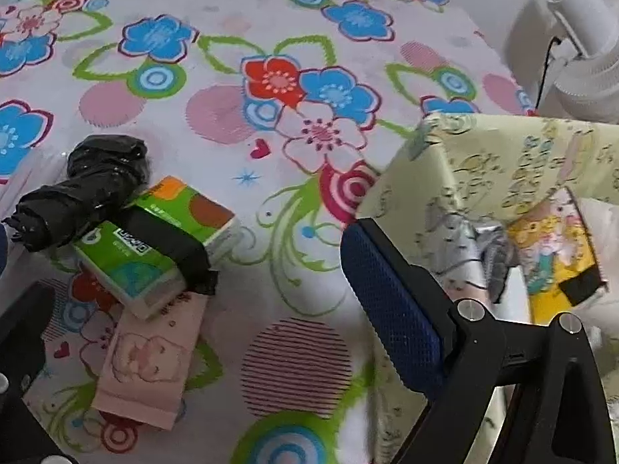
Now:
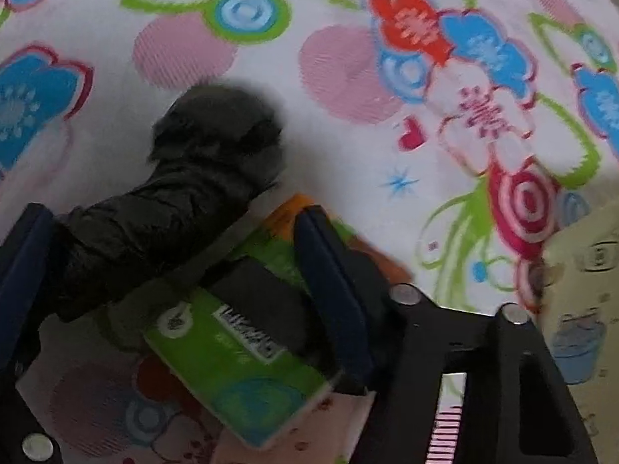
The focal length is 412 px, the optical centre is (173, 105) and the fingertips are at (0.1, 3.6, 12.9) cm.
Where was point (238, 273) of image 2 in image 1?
[130, 215]
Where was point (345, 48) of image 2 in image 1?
[219, 99]
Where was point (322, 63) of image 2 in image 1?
[201, 109]
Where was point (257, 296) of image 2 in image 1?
[142, 228]
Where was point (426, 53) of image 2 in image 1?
[279, 99]
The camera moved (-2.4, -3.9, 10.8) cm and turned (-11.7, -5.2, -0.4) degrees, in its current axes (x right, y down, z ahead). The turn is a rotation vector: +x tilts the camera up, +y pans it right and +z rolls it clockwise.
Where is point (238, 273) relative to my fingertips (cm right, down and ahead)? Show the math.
Match in image 1: (130, 215)
Lens distortion: large, but it has little effect on this depth
Corrected for the turn = (130, 215) rotated by (11.7, 5.2, 0.4) degrees = (168, 128)
Disparity in y = 128 - 273 = -145 px
Pixels from centre = 128 - 105 = 23 px
Depth = (focal length * move down - pixels from centre * move ahead) / disparity = (412 * (-3.9) - 23 * 10.8) / (-145) = (-1606.8 - 248.4) / (-145) = -1855.2 / (-145) = 12.8 cm
Right of the camera ~ 2.2 cm
Down from the camera ~ 5.6 cm
Offset = (right, down, depth) - fingertips = (2.2, 5.6, 12.8) - (0.1, 3.6, 12.9) = (2.1, 2.0, -0.1) cm
Would the fingertips close on that exact spot? no
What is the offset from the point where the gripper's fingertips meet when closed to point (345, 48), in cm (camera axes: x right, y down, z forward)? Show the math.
Match in image 1: (219, 99)
Lens distortion: too large to triangulate
Depth by eye ~ 20.0 cm
Right of the camera ~ 9.0 cm
Down from the camera ~ -3.0 cm
Offset = (right, down, depth) - fingertips = (9.0, -3.0, 20.0) - (0.1, 3.6, 12.9) = (8.9, -6.6, 7.1) cm
Would the fingertips close on that exact spot? no
